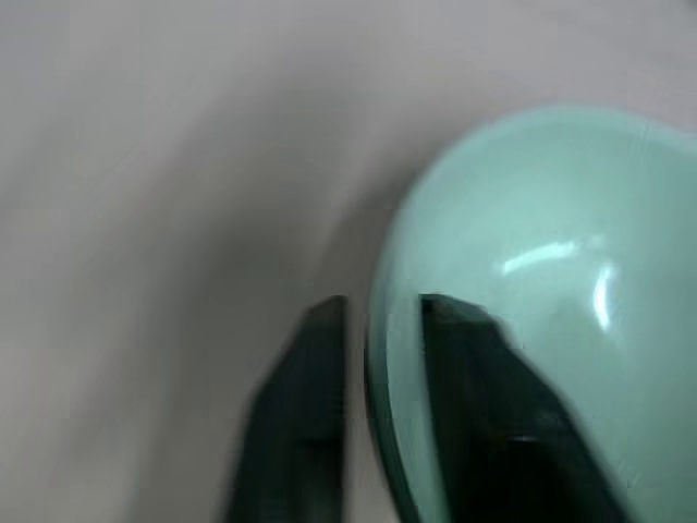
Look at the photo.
What's the distance from my viewpoint to the green bowl at (545, 283)?
Answer: About 13.5 centimetres.
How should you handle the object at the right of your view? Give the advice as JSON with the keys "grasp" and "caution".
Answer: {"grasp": "close one finger inside and one outside the rim", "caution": "grip gently and keep it level so it doesn't slip or tip"}
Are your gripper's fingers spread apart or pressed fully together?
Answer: Your gripper's fingers are spread apart, with a gap between them.
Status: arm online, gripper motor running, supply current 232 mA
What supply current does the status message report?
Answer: 232 mA
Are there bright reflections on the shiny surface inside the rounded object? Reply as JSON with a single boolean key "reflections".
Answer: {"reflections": true}
Which one is more in the foreground, the point at (144, 455) or the point at (145, 228)?
Answer: The point at (144, 455).
Which one is more distant from the lens: the point at (266, 217) or the point at (389, 384)?
Answer: The point at (266, 217).
The green bowl at (545, 283) to the point at (144, 455), how far?
Answer: About 12.5 centimetres.
